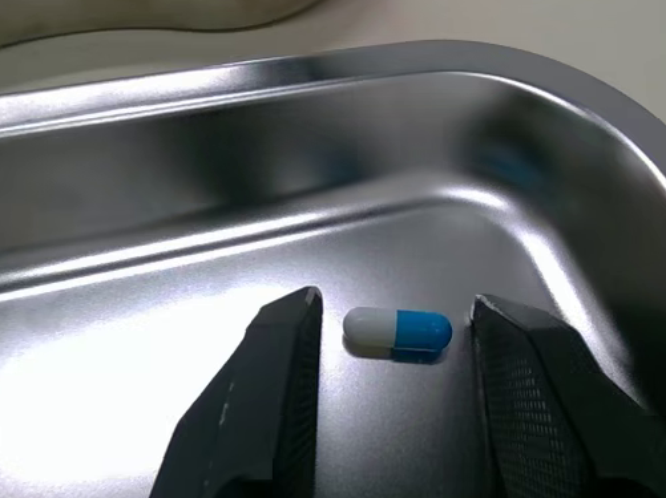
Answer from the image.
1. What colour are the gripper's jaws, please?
Black or dark grey
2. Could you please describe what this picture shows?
A two-toned capsule lies on a shiny metal tray between the two dark jaws of a gripper.
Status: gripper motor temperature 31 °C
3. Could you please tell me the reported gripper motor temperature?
The gripper motor temperature is reported as 31 °C.
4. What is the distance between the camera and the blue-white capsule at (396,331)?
It's 10.0 centimetres away.
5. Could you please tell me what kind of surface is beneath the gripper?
It is the smooth, shiny inside of a metal tray with raised sides.
